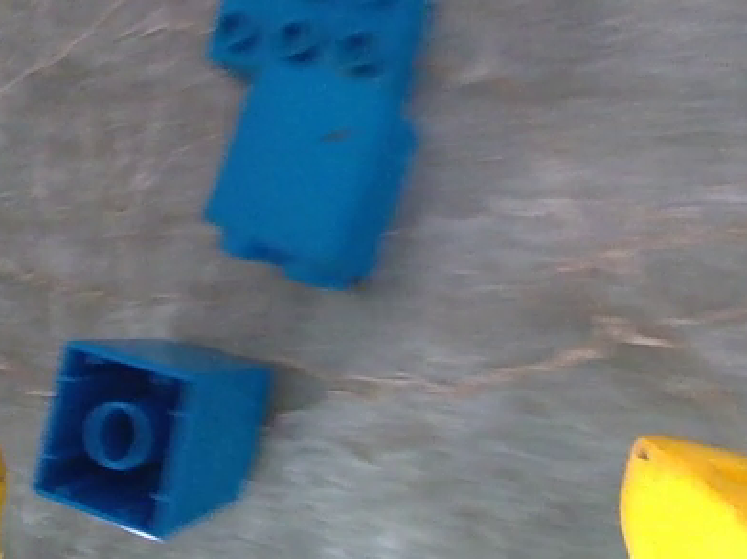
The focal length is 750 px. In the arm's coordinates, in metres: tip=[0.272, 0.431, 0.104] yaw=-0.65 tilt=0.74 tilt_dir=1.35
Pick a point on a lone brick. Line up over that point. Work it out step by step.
Lone brick: pixel (152, 433)
Going straight down, the gripper lands at: (446, 417)
Error right in the picture ~ -0.051 m
Error up in the picture ~ -0.001 m
Picture right, in the arm's axes = (cos(yaw), sin(yaw)) = (cos(-0.65), sin(-0.65)) = (0.796, -0.605)
Picture up, in the arm's axes = (-sin(yaw), cos(yaw)) = (0.605, 0.796)
Move = error right * picture right + error up * picture up = -0.051 * (0.796, -0.605) + (-0.001) * (0.605, 0.796) = (-0.041, 0.030) m
New position = tip + move = (0.272, 0.431) + (-0.041, 0.030) = (0.231, 0.461) m
Distance to move = sqrt((-0.041)**2 + 0.030**2) = 0.051 m
Lined up to begin with (within 0.02 m)? 0.051 >= 0.02, so no
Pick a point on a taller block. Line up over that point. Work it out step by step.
Taller block: pixel (315, 190)
Going straight down, the gripper lands at: (446, 417)
Error right in the picture ~ -0.019 m
Error up in the picture ~ 0.047 m
Picture right, in the arm's axes = (cos(yaw), sin(yaw)) = (cos(-0.65), sin(-0.65)) = (0.796, -0.605)
Picture up, in the arm's axes = (-sin(yaw), cos(yaw)) = (0.605, 0.796)
Move = error right * picture right + error up * picture up = -0.019 * (0.796, -0.605) + 0.047 * (0.605, 0.796) = (0.013, 0.049) m
New position = tip + move = (0.272, 0.431) + (0.013, 0.049) = (0.285, 0.480) m
Distance to move = sqrt(0.013**2 + 0.049**2) = 0.051 m
Lined up to begin with (within 0.02 m)? 0.051 >= 0.02, so no
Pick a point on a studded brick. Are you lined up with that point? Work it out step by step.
Studded brick: pixel (320, 8)
Going straight down, the gripper lands at: (446, 417)
Error right in the picture ~ -0.020 m
Error up in the picture ~ 0.093 m
Picture right, in the arm's axes = (cos(yaw), sin(yaw)) = (cos(-0.65), sin(-0.65)) = (0.796, -0.605)
Picture up, in the arm's axes = (-sin(yaw), cos(yaw)) = (0.605, 0.796)
Move = error right * picture right + error up * picture up = -0.020 * (0.796, -0.605) + 0.093 * (0.605, 0.796) = (0.040, 0.086) m
New position = tip + move = (0.272, 0.431) + (0.040, 0.086) = (0.312, 0.517) m
Distance to move = sqrt(0.040**2 + 0.086**2) = 0.095 m
Lined up (within 0.02 m)? 0.095 >= 0.02, so no
